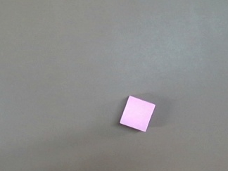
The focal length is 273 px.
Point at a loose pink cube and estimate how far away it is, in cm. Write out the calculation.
Pixel: (138, 113)
Edges: (132, 128), (142, 99)
Size in the image = sqrt((142 - 132)^2 + (128 - 99)^2) = 31 px
True size: about 6.5 cm
Depth = focal length * true size / size in the image = 273 * 6.5 / 31 = 57.2 cm
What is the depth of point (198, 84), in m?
0.63
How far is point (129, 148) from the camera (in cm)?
65.2
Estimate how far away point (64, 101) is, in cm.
64.9
